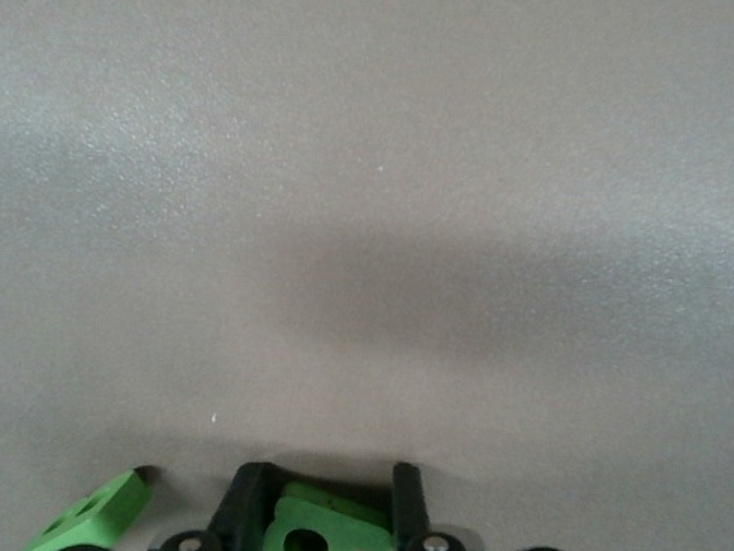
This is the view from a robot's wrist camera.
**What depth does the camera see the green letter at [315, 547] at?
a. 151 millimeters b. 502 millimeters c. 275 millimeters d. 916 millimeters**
a. 151 millimeters

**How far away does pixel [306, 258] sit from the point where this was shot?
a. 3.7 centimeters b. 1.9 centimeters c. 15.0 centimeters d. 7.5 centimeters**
c. 15.0 centimeters

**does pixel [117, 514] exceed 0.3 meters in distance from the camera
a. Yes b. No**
b. No

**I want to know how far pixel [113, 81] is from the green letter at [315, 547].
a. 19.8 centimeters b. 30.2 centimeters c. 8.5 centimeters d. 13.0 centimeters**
d. 13.0 centimeters

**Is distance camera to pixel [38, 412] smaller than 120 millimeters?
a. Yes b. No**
b. No

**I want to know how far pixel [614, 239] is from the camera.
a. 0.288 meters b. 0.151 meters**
b. 0.151 meters

